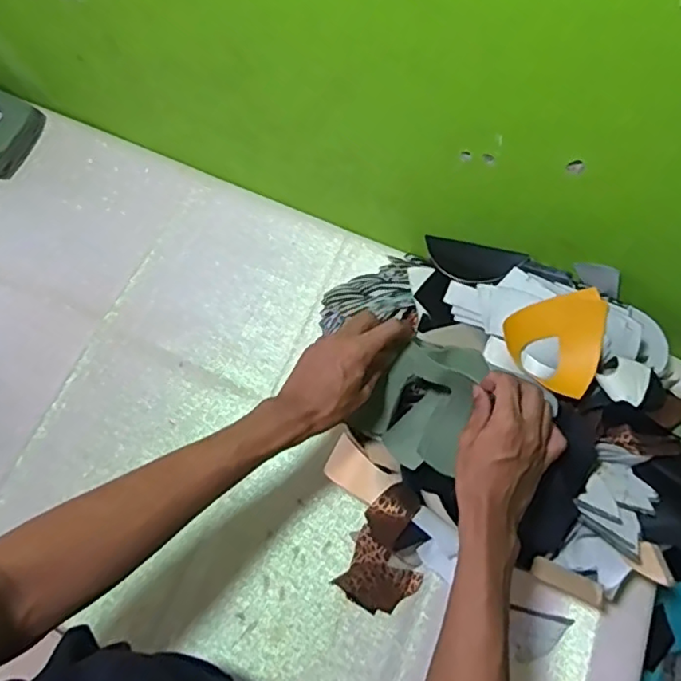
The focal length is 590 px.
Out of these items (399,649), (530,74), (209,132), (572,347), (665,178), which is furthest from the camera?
(209,132)

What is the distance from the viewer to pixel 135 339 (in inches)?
32.39

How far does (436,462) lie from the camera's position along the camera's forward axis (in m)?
0.628

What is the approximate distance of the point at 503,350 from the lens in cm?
65.7

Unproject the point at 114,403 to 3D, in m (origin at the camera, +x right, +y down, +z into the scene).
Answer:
(-0.293, 0.076, 0.800)

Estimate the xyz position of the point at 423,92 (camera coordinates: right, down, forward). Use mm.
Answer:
(82, -245, 551)

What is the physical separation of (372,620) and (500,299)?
393mm

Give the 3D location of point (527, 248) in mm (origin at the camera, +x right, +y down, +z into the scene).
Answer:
(236, -118, 727)

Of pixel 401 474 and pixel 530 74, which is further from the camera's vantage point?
pixel 401 474

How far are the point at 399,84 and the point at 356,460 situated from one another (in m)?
0.409

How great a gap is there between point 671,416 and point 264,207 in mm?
611

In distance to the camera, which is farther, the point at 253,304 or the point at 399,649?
the point at 253,304

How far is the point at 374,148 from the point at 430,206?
0.120 m

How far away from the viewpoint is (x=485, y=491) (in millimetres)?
517

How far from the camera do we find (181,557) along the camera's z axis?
744 mm

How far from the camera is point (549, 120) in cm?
51.5

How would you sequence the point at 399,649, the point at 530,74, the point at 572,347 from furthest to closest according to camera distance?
1. the point at 399,649
2. the point at 572,347
3. the point at 530,74

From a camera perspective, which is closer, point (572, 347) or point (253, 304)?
point (572, 347)

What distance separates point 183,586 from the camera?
29.12 inches

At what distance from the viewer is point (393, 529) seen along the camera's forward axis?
64.7cm

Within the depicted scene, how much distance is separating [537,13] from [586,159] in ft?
0.565

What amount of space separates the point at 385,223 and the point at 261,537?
44.4 cm

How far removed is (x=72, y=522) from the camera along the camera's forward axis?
0.439 m
